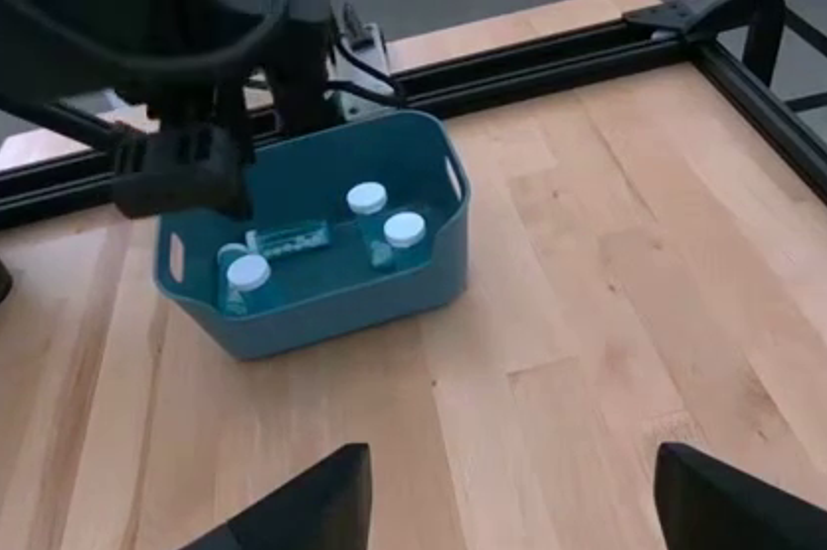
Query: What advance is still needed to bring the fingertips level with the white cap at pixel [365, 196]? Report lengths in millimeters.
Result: Still 355 millimetres.
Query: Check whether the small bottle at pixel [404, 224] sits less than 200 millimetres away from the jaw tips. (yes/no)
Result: no
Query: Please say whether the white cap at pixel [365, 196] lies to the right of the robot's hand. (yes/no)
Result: no
